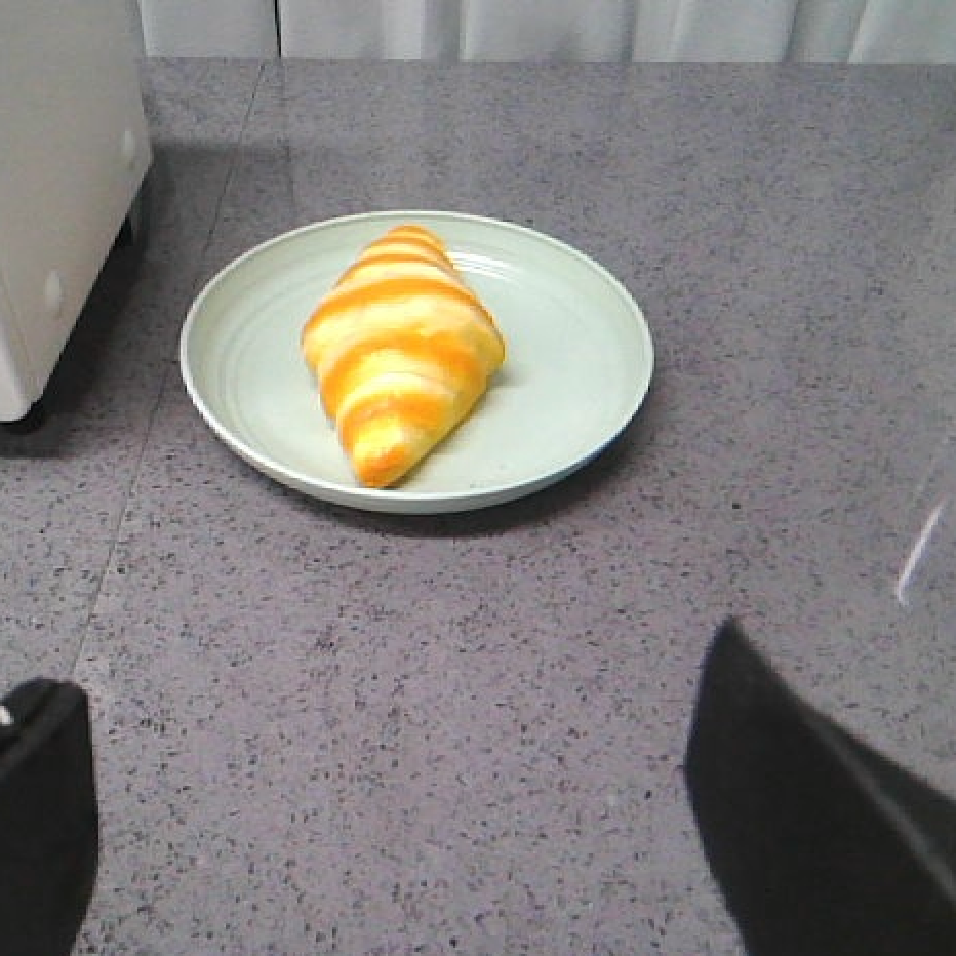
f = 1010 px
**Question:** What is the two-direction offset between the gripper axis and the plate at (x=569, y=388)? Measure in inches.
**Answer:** right: 3.2 in, down: 1.9 in

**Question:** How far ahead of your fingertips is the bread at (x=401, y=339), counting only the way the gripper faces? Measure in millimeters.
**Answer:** 290 mm

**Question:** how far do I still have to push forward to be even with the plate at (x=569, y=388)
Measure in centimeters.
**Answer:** 32.0 cm

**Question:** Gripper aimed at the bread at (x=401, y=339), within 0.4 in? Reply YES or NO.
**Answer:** NO

